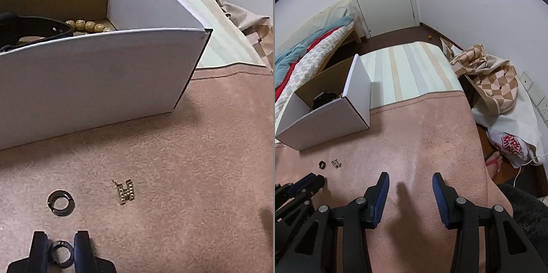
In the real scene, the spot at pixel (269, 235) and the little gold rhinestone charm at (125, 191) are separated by 10.6 cm, point to point.
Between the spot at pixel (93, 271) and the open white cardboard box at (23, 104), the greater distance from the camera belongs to the open white cardboard box at (23, 104).
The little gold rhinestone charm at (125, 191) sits 14.1 cm from the camera.
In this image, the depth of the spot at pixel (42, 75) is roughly 10.4 cm.
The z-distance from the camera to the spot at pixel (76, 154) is 14.7 cm.
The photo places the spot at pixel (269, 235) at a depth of 15.0 cm.
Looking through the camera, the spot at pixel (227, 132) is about 18.5 cm away.
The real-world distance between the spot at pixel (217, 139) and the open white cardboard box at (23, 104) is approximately 13.0 cm.
